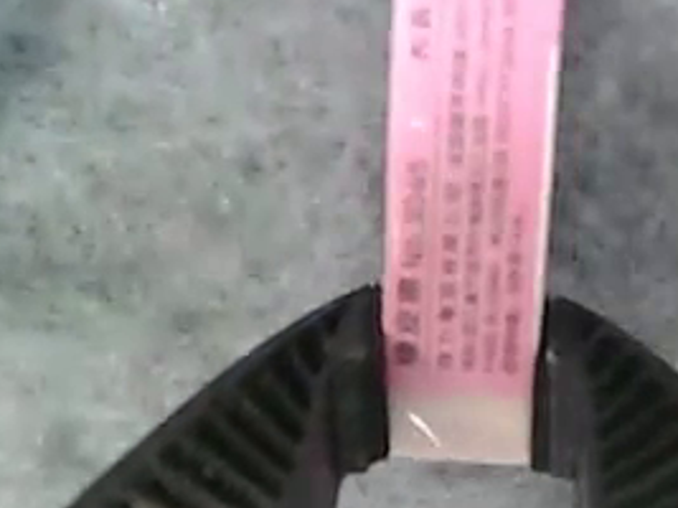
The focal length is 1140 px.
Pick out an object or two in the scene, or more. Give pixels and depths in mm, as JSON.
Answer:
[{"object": "pink eraser", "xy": [476, 102], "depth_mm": 109}]

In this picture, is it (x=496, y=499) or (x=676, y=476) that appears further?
(x=496, y=499)

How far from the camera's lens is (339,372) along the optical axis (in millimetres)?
113

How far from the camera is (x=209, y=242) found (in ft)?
0.424

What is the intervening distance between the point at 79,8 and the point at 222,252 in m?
0.030

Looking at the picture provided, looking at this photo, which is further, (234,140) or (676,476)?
(234,140)

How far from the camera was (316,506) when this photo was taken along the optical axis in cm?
10.6

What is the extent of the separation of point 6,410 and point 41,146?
0.030m

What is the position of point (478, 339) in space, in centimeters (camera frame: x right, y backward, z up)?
(1.4, -11.8, -0.9)

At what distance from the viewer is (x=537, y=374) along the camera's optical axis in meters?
0.118

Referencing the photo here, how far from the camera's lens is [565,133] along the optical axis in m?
0.119

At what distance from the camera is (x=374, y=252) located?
0.413 ft

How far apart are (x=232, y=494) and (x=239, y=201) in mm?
38

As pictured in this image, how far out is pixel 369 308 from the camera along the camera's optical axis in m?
0.122

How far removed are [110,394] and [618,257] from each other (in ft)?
0.192

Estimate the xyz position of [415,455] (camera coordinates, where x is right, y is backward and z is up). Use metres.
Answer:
(0.008, -0.123, -0.021)

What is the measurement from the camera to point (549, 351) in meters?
0.115
